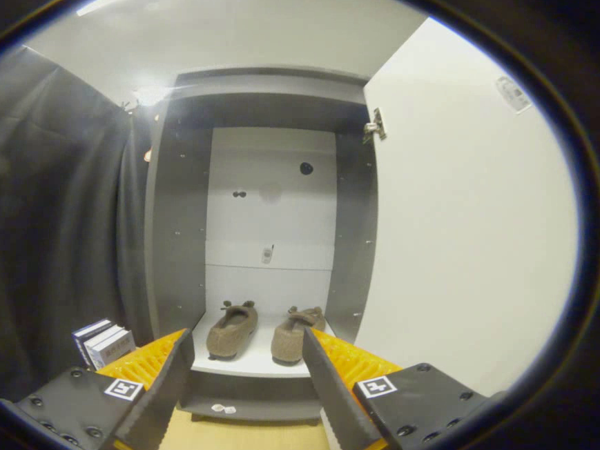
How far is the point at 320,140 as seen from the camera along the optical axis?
616 millimetres

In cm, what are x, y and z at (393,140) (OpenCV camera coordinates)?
(14.3, -14.2, 29.3)

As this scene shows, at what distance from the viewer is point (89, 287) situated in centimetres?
58.0

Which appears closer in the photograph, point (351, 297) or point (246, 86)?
point (246, 86)

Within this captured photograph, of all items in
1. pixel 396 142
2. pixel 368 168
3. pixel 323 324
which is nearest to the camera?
pixel 396 142

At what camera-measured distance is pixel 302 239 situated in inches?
23.71

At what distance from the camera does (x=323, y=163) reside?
24.30 inches

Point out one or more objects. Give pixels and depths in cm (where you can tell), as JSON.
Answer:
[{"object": "small sticker", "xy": [513, 94]}, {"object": "open cabinet door", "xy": [469, 248]}, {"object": "books", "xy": [104, 342], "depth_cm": 33.4}]

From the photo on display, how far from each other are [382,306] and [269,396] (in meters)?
0.422

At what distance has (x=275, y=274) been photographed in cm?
59.1

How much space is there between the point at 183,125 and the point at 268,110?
0.183 m

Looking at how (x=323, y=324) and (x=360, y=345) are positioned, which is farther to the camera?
(x=323, y=324)

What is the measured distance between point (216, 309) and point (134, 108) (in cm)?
116.3

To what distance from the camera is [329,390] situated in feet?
0.252

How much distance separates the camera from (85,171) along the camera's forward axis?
22.29 inches

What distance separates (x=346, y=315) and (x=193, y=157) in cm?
50.7

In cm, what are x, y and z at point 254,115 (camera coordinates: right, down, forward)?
(-9.1, -29.6, 46.5)

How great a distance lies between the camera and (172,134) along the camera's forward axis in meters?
0.311
